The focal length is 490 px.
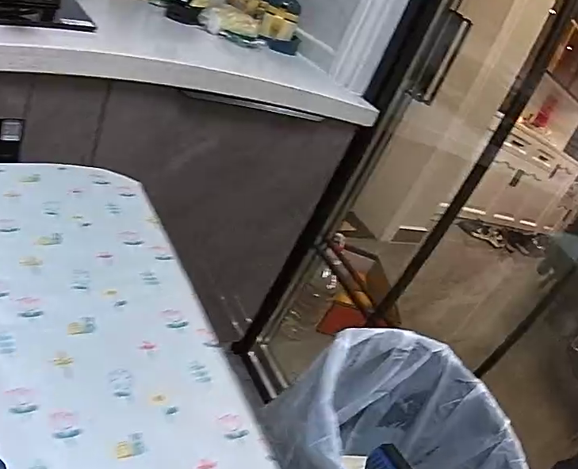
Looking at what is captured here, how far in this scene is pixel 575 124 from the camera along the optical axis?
69.2 cm

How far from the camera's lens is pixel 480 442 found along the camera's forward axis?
1.486 feet

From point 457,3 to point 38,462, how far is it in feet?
3.37

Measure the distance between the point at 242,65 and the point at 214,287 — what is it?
0.52 m

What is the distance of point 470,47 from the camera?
89.4cm

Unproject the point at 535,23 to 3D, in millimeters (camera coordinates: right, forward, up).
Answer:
(456, 739, 387)

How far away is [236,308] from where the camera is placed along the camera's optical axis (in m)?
1.21

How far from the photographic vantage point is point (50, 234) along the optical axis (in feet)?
1.23

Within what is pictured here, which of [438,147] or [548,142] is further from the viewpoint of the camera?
[438,147]

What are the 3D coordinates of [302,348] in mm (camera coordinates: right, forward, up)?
(42, 1358, -320)

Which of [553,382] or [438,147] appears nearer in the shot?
[553,382]

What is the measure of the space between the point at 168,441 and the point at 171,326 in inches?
3.93

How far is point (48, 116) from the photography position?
25.42 inches

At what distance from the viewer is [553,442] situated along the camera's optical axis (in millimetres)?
689

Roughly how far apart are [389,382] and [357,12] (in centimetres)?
77.7

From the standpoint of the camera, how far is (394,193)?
102.9cm

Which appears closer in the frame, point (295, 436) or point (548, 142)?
point (295, 436)

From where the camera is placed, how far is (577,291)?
68.6cm

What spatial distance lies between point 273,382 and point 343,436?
0.78 metres

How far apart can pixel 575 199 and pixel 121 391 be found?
2.378ft

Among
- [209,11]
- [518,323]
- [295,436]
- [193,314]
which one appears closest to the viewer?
[295,436]

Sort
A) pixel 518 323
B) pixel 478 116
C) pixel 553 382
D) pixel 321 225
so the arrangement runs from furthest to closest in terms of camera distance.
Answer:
pixel 321 225 > pixel 478 116 > pixel 518 323 > pixel 553 382

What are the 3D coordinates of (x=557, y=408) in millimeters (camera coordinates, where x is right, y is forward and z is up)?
(466, 693, -260)
